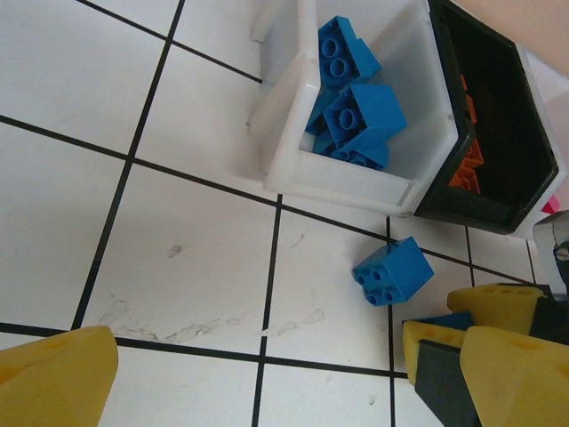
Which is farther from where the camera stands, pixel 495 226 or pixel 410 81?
pixel 495 226

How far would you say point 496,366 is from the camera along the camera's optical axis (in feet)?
0.260

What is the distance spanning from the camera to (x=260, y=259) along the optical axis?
226mm

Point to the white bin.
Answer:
[338, 182]

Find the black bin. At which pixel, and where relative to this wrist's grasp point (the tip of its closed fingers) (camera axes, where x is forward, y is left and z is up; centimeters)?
(502, 107), offset (23.2, -20.4, 13.5)

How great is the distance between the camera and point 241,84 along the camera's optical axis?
26.5 centimetres

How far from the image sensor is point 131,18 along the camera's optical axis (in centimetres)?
23.9

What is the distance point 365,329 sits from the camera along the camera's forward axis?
246 millimetres

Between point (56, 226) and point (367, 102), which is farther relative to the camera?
point (367, 102)

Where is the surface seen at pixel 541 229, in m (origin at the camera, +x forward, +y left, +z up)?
(0.168, -0.125, -0.007)

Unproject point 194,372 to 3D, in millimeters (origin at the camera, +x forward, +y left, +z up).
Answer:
(186, 47, -84)

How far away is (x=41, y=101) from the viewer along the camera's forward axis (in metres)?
0.195

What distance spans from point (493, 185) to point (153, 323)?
30.6 cm

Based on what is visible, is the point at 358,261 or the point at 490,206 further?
the point at 490,206

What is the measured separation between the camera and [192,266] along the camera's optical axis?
8.05 inches

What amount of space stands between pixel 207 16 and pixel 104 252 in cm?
19.8

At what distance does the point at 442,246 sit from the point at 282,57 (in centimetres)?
21.1

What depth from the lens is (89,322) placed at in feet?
0.564

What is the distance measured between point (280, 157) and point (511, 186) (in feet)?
0.745
